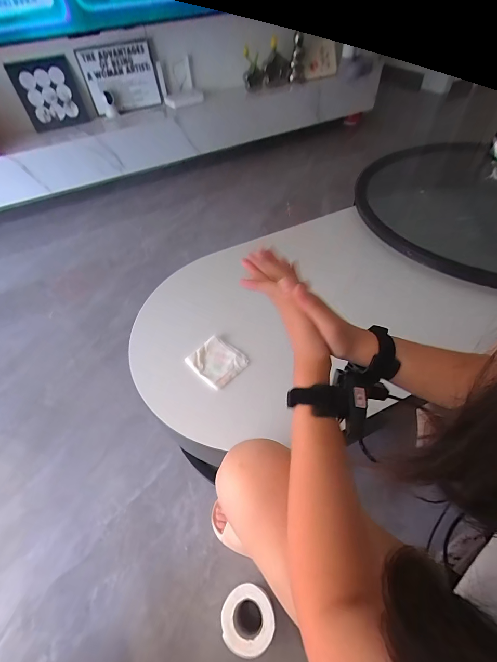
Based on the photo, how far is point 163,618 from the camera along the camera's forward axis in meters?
0.673

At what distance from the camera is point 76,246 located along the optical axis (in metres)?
1.799

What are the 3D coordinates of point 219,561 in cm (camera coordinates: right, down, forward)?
(-6.9, 54.9, 72.4)

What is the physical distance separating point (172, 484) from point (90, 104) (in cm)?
176.7

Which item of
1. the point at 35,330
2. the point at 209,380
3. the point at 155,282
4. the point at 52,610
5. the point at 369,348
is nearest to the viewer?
the point at 369,348

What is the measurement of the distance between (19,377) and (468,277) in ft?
4.531

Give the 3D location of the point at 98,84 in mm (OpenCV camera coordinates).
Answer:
(-707, -1160, 1435)

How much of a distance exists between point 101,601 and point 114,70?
6.429 ft

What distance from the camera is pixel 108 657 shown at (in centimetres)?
64.6

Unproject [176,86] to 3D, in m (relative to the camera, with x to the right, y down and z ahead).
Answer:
(-0.351, -1.192, 1.484)

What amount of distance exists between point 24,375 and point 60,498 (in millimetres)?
456

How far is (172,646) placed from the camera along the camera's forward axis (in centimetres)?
64.9

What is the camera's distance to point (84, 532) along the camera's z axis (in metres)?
0.784

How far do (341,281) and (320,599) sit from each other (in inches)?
26.21

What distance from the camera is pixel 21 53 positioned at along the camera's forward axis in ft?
4.189

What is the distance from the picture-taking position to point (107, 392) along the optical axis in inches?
39.52

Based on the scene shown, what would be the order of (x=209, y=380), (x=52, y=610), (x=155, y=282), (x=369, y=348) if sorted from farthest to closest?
(x=155, y=282) → (x=52, y=610) → (x=209, y=380) → (x=369, y=348)

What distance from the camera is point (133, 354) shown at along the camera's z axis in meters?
0.674

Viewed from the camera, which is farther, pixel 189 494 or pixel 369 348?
pixel 189 494

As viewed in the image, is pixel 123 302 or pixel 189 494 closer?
pixel 189 494

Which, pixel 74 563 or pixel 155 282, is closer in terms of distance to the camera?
pixel 74 563

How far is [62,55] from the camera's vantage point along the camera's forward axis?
1305 mm

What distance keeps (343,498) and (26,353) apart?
4.059ft
